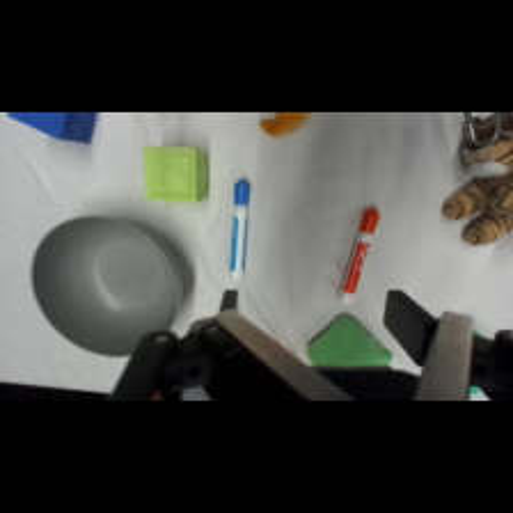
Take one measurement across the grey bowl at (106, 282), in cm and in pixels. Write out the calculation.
True span: about 16.3 cm
Edge pixels: (58, 331), (152, 237)
Apparent span = sqrt((152 - 58)^2 + (331 - 237)^2) = 133 px
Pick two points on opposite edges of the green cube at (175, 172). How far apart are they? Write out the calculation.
True span: about 5.2 cm
Edge pixels: (175, 147), (175, 200)
Apparent span = 200 - 147 = 53 px
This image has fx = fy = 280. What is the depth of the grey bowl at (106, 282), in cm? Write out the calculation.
Depth = focal length * true span / apparent span = 280 * 16.3 / 133 = 34.3 cm
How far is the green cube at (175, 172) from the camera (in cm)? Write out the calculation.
Depth = focal length * true span / apparent span = 280 * 5.2 / 53 = 27.5 cm
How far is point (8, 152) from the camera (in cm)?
34.1
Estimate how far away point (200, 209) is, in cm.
34.4
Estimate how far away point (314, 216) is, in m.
0.337
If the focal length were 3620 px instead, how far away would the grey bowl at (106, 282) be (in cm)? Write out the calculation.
Depth = focal length * true span / apparent span = 3620 * 16.3 / 133 = 443.7 cm
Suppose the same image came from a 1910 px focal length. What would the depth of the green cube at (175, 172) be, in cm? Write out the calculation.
Depth = focal length * true span / apparent span = 1910 * 5.2 / 53 = 187.4 cm
